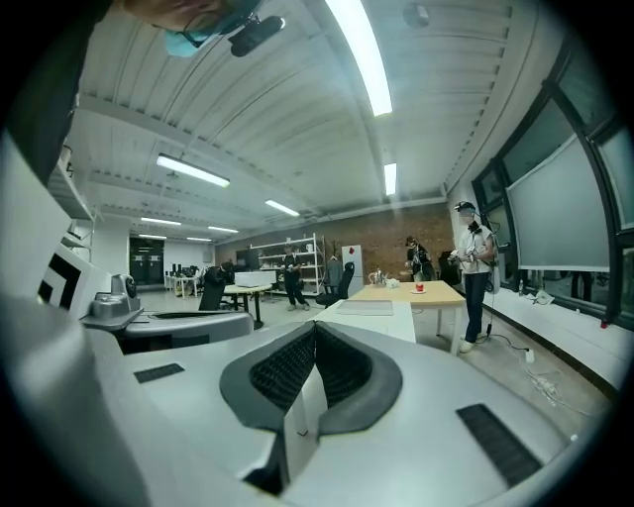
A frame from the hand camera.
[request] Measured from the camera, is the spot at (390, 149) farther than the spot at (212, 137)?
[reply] Yes
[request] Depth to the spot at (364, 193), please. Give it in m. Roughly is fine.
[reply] 3.8 meters
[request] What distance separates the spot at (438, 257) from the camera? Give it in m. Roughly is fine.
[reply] 3.4 meters
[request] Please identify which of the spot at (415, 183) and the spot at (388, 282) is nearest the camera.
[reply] The spot at (388, 282)
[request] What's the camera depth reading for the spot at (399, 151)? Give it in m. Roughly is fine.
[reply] 2.1 meters
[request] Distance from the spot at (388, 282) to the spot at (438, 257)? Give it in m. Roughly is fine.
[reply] 2.9 meters
